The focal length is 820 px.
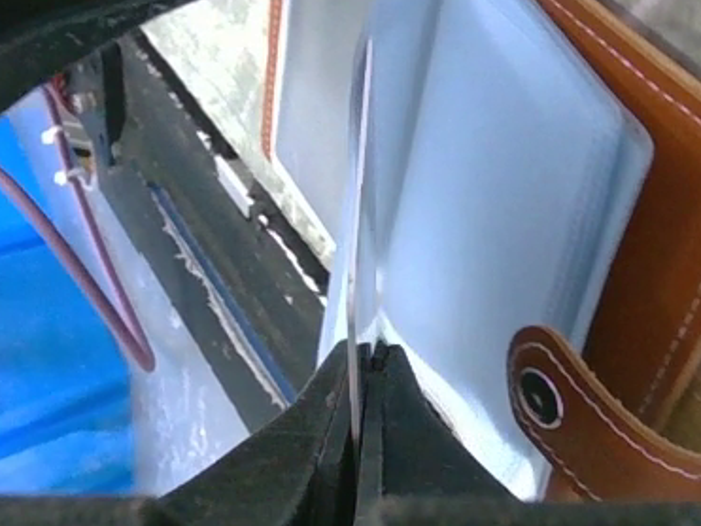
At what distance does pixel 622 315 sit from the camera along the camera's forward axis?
13.6 cm

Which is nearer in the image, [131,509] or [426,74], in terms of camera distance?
[131,509]

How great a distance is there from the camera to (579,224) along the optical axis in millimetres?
131

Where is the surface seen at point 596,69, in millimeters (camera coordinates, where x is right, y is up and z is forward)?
(39, 31, 129)

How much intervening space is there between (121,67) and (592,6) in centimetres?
29.4

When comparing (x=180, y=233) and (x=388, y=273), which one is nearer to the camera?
(x=388, y=273)

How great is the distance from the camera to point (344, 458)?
0.091m

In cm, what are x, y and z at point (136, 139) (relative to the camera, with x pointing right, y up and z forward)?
(-10.0, 5.8, 39.3)

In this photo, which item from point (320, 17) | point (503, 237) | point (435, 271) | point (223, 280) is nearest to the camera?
point (503, 237)

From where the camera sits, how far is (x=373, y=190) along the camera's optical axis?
18.0cm

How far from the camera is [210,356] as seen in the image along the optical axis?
0.378 metres

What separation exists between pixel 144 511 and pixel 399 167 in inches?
5.68

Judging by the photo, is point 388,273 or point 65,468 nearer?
point 388,273

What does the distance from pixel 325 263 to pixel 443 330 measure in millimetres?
83

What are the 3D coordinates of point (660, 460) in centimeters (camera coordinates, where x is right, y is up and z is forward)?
(4.7, -3.0, 12.2)

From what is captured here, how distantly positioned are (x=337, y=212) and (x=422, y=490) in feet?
0.478

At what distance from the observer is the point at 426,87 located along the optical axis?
161 millimetres

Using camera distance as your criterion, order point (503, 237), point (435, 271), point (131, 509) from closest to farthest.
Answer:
point (131, 509)
point (503, 237)
point (435, 271)

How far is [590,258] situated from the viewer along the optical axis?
0.434 ft

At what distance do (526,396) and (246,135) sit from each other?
0.548 feet

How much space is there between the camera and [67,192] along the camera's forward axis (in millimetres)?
569

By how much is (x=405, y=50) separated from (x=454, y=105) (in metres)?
0.016

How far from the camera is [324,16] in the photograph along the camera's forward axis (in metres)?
0.197
